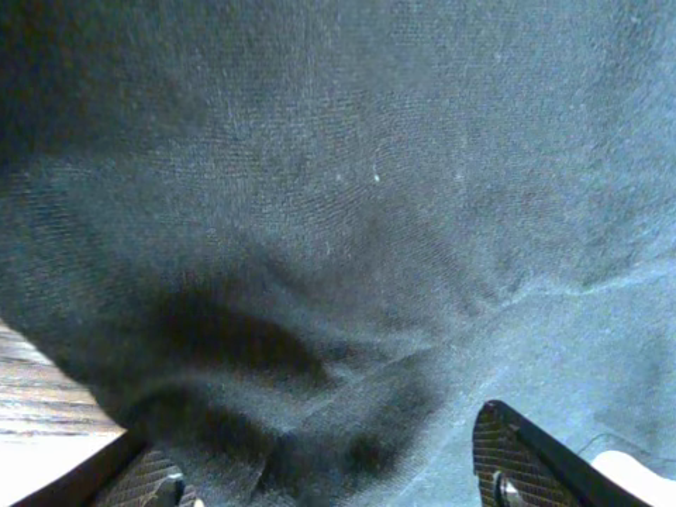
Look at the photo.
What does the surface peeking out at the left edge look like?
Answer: Wood-grained, like a wooden tabletop
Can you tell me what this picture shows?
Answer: It shows a close-up of a dark, creased piece of fabric filling most of the view, with two dark ridged gripper fingers at the bottom edge.
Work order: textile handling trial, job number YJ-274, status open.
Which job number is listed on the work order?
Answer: YJ-274
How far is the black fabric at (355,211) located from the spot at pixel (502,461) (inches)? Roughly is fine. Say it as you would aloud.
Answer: Two inches
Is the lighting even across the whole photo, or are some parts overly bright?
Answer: Uneven, with some overexposed white patches
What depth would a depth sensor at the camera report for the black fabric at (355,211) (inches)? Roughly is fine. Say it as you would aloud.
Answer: Four inches
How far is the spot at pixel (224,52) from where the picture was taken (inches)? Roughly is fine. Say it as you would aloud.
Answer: Three inches
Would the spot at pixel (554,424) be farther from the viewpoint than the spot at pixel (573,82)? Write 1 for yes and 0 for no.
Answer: 1
